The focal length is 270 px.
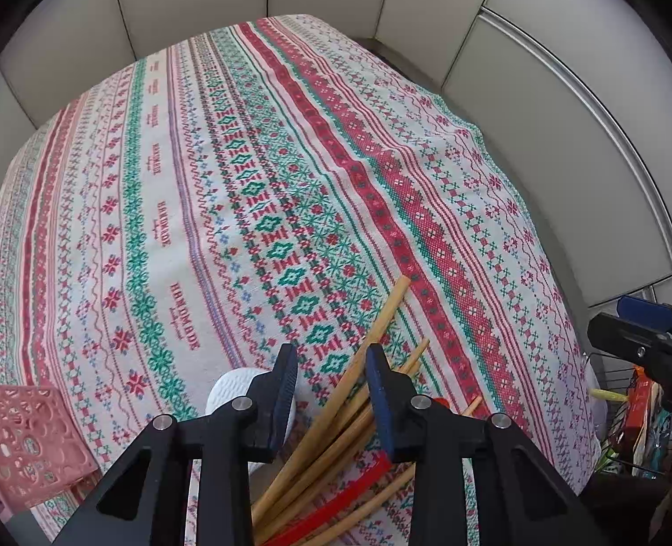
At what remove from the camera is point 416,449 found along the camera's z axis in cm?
6.4

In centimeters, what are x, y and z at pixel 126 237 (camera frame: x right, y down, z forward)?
(-15.1, -2.7, 15.1)

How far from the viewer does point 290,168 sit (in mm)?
179

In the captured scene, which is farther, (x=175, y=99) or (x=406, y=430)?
(x=175, y=99)

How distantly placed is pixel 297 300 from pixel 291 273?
1.6cm

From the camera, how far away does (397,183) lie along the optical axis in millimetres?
183

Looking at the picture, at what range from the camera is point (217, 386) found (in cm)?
12.3

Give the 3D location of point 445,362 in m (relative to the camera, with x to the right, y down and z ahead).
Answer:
(0.068, 0.055, 0.151)

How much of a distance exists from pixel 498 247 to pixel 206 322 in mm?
210

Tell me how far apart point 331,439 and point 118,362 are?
0.451 feet

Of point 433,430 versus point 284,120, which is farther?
point 284,120

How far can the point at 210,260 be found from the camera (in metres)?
0.149

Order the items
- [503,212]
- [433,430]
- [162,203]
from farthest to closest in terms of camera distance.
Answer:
[503,212] > [162,203] > [433,430]

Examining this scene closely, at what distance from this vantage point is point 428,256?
0.171m

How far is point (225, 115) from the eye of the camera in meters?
0.194

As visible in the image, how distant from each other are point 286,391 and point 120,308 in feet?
0.412

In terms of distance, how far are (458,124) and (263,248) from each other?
229mm

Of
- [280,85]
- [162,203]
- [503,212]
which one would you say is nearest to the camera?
[162,203]

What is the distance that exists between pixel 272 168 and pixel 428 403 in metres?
0.172

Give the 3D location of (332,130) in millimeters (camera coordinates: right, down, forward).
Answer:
(-2, -117, 200)

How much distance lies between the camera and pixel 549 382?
15.5 centimetres

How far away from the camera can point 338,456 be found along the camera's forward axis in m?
0.123

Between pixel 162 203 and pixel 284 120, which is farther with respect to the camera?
pixel 284 120
